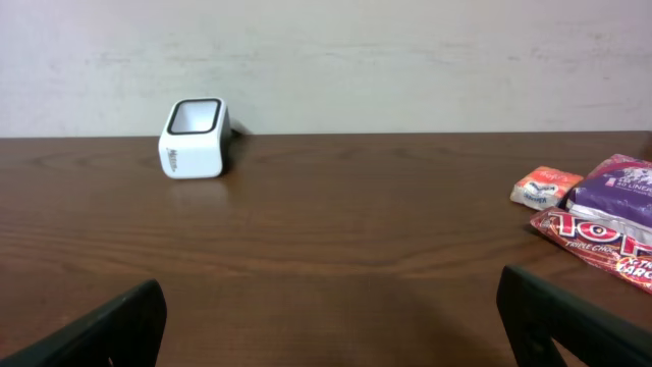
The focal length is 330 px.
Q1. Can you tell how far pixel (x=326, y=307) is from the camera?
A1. 0.290 m.

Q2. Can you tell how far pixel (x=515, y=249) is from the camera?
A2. 0.341 m.

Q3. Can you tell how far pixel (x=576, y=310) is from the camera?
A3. 0.066 m.

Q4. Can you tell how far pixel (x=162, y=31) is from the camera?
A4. 0.536 m.

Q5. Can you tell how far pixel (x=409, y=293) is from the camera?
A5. 0.299 m.

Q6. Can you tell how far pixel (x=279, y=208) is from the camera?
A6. 0.419 m.

